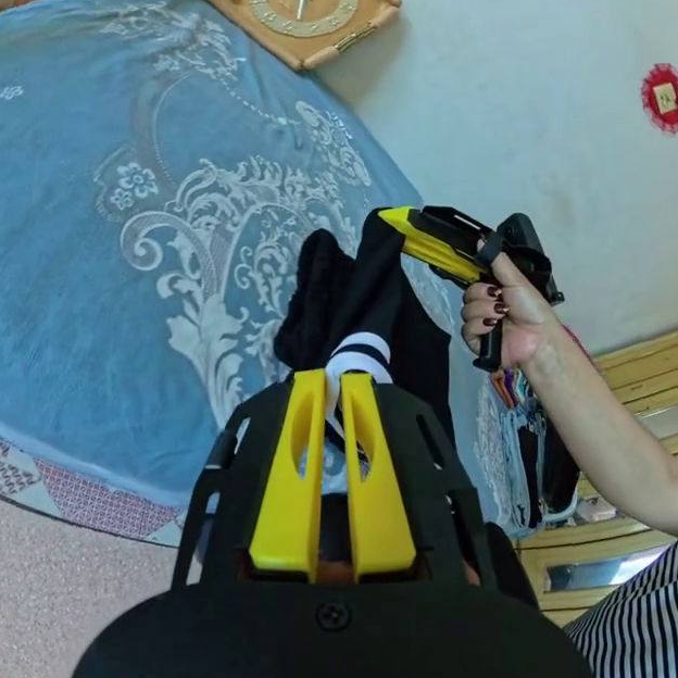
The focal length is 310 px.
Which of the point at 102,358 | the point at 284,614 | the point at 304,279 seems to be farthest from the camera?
the point at 304,279

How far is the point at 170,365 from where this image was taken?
0.307m

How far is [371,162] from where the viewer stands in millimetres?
1178

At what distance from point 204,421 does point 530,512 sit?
65.59 inches

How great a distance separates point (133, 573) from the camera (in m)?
0.735

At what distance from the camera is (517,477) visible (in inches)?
52.62

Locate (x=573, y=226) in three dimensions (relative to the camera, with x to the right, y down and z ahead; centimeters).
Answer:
(148.4, -77.5, 157.5)

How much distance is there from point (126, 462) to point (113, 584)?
1005 millimetres

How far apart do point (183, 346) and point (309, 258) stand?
30.2 centimetres

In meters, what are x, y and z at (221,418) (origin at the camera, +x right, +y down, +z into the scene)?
(-0.138, 0.090, 0.332)

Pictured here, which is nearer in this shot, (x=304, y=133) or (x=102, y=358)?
(x=102, y=358)

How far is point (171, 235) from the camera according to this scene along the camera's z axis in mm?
365

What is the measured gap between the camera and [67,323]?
9.10 inches

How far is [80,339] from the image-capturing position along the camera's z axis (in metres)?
0.238

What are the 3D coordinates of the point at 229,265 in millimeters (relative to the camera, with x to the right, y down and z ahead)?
(-158, -111, 429)

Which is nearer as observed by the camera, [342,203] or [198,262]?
[198,262]

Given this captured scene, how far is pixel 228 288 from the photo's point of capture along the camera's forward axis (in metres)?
0.413

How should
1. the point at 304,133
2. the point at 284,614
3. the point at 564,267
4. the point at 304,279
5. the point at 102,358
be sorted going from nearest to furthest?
the point at 284,614 → the point at 102,358 → the point at 304,279 → the point at 304,133 → the point at 564,267

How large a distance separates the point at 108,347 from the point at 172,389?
0.274ft

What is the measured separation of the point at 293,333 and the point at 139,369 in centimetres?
22.4

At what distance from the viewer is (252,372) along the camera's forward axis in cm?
39.3

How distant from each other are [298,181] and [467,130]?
3.958 ft

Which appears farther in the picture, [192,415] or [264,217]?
[264,217]
